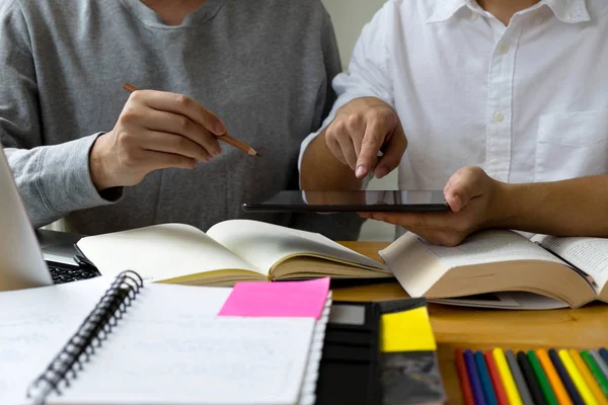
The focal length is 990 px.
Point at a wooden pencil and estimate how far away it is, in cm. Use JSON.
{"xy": [219, 137], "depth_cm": 115.5}
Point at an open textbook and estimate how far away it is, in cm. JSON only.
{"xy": [227, 253], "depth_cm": 107.2}
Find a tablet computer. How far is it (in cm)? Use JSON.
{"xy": [351, 203], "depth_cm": 107.1}
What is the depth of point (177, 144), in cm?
114.5
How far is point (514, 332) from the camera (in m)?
0.94
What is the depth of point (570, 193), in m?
1.15
